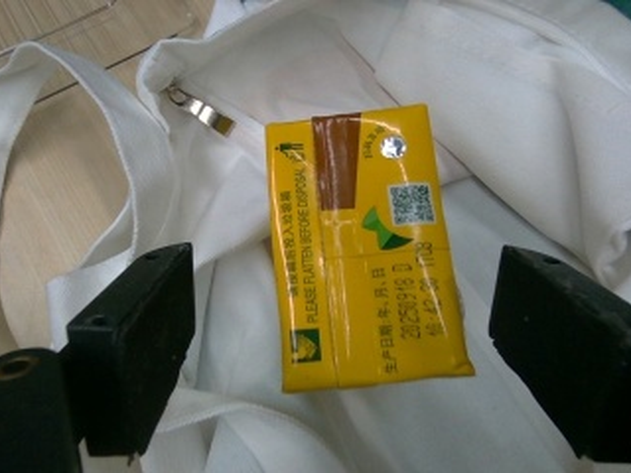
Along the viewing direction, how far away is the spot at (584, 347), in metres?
0.072 metres from the camera.
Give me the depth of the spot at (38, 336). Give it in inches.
It's about 7.4 inches away.
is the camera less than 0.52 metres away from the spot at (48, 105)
yes
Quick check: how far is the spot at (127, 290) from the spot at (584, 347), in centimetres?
Best guess: 7.9 centimetres.
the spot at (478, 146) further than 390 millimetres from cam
no
